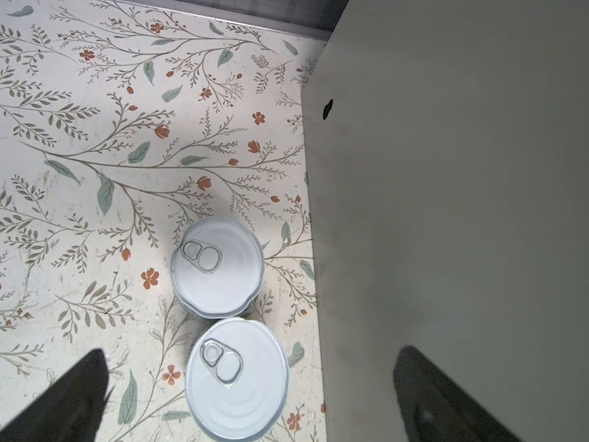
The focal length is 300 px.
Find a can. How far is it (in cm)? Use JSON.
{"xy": [237, 368], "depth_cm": 21.4}
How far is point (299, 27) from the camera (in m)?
0.462
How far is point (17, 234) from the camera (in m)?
0.269
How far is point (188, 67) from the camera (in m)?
0.375
